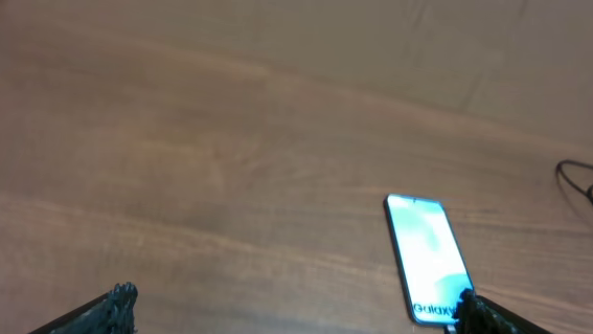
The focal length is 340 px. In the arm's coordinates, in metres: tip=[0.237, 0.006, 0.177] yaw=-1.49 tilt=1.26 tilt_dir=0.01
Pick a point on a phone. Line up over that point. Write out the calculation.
Phone: at (435, 276)
Going straight down, the gripper lands: below the picture
Error right in the picture: about 0.182 m
Error up in the picture: about 0.140 m
Picture right, in the arm's axes = (cos(yaw), sin(yaw)) = (cos(-1.49), sin(-1.49)) = (0.081, -0.997)
Picture up, in the arm's axes = (-sin(yaw), cos(yaw)) = (0.997, 0.081)
Move = error right * picture right + error up * picture up = 0.182 * (0.081, -0.997) + 0.140 * (0.997, 0.081) = (0.154, -0.170) m
New position = tip + move = (0.237, 0.006) + (0.154, -0.170) = (0.391, -0.164) m
Distance to move = sqrt(0.154^2 + (-0.170)^2) = 0.229 m
Lined up to begin with (within 0.02 m)? 0.229 >= 0.02, so no
